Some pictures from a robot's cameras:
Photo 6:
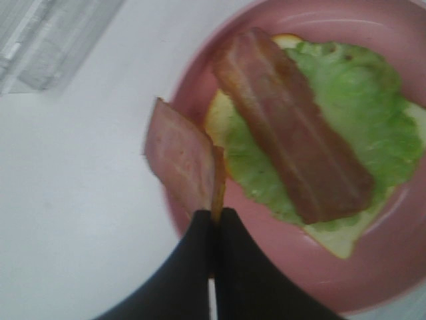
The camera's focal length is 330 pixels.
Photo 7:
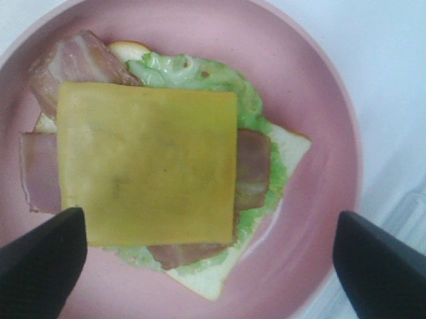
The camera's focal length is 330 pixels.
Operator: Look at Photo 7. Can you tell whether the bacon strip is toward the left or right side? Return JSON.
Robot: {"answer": "left"}
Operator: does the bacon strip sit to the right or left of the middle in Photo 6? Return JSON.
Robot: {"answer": "right"}
